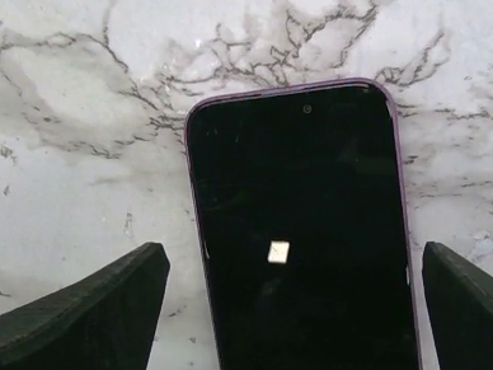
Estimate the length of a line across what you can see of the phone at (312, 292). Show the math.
True span ≈ 7.0 cm
Edges: (210, 303), (411, 282)
Span in pixels = √((411 − 210)² + (303 − 282)²) = 202 px
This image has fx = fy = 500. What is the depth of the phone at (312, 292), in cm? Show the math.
Depth = focal length × true span ÷ span in pixels = 500 × 7.0 ÷ 202 = 17.3 cm
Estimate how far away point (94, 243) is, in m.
0.185
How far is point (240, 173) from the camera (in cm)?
16.7
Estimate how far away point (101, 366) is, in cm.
10.4
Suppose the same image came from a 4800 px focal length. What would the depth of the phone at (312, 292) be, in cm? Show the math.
Depth = focal length × true span ÷ span in pixels = 4800 × 7.0 ÷ 202 = 166.3 cm
